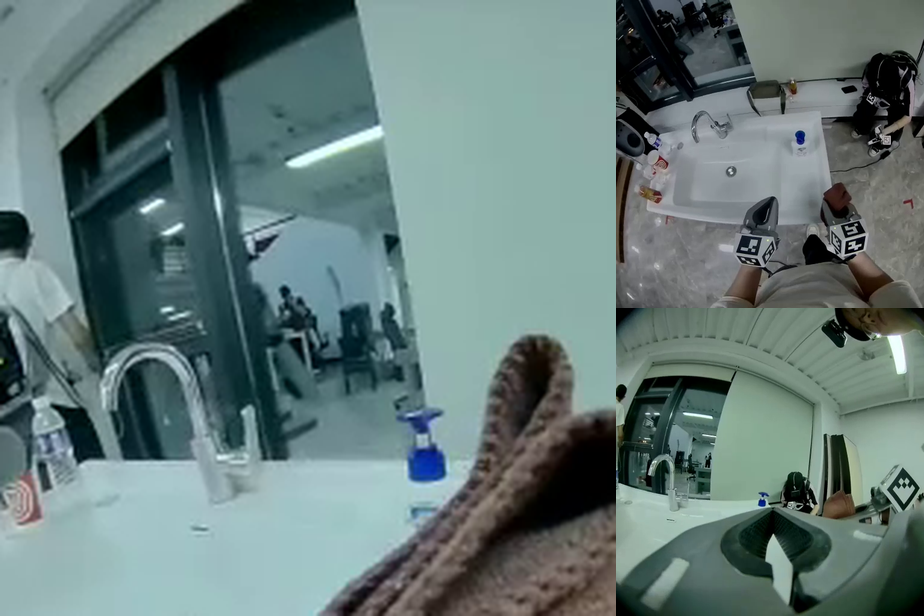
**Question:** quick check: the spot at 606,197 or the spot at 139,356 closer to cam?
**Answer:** The spot at 139,356

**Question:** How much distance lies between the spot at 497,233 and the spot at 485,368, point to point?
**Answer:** About 34.8cm

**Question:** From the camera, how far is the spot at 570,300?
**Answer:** About 98.0cm

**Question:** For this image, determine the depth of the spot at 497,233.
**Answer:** About 107.8cm

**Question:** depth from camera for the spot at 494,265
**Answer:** About 108.4cm

